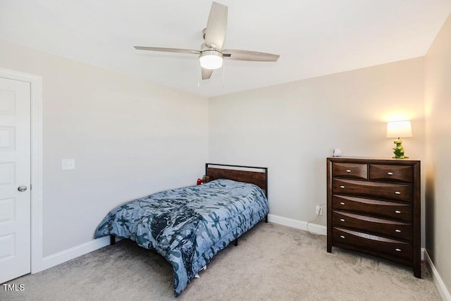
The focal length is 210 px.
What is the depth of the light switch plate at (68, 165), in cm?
253.3
